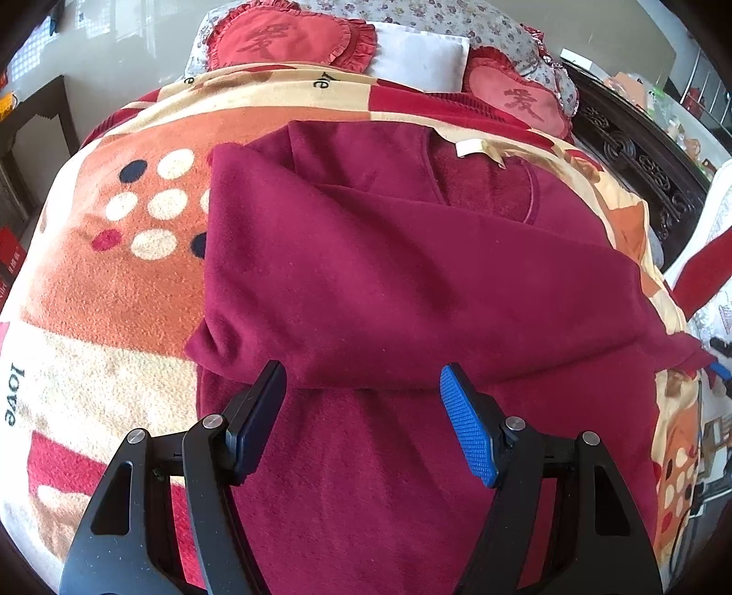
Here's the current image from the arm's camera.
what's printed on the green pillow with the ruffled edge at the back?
the ruffled pillows at the back are red or pinkish, not green, and have a dark character on them.
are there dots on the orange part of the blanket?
yes, the orange part has cream, dark and red dots on it.
Could you figure out which of the spot at pixel (239, 475) and the spot at pixel (511, 332) is farther away?
The spot at pixel (511, 332) is more distant.
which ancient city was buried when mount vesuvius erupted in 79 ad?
pompeii
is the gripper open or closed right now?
it's open
